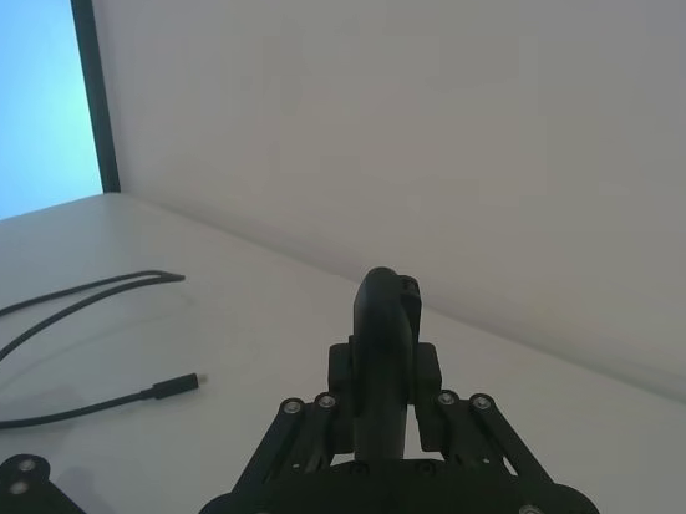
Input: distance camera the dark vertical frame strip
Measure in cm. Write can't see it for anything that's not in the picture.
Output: I'd say 65.9 cm.
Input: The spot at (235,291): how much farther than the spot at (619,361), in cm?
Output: The spot at (235,291) is farther by 5.7 cm.
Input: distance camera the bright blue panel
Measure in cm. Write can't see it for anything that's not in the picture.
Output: About 62.8 cm from the camera.
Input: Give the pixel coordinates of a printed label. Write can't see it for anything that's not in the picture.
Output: can't see it
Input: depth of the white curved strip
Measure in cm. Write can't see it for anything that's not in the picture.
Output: can't see it
